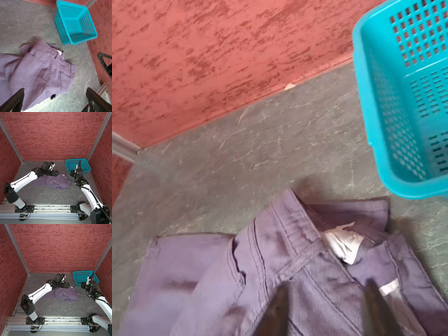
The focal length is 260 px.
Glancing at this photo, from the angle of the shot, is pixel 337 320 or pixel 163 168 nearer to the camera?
pixel 337 320

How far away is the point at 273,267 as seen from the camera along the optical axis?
29.3 centimetres

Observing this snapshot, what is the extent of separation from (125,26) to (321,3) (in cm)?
36.9

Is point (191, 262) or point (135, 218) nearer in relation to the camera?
point (191, 262)

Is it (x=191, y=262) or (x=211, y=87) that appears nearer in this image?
(x=191, y=262)

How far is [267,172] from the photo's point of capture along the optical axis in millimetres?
482

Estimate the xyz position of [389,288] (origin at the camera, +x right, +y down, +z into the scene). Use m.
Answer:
(0.111, 0.112, 0.254)

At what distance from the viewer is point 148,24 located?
51.4 centimetres

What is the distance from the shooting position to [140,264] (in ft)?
1.94

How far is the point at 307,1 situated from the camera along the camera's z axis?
0.42 meters

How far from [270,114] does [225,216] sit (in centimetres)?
20.9

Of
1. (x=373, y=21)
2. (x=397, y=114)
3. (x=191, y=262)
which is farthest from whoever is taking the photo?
(x=191, y=262)

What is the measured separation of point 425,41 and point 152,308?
1.959ft

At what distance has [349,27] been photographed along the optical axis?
0.45 metres

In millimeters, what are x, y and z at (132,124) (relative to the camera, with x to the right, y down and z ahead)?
(-406, -119, 810)

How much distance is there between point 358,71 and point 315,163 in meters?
0.16

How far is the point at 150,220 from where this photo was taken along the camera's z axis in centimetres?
64.9

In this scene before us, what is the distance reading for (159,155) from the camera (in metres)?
0.78

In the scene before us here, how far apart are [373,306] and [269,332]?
32 mm

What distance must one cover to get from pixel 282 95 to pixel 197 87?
0.700 feet

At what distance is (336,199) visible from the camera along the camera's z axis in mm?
368

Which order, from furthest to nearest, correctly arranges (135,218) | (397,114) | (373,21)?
1. (135,218)
2. (373,21)
3. (397,114)

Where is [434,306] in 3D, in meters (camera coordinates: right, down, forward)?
(0.152, 0.127, 0.242)
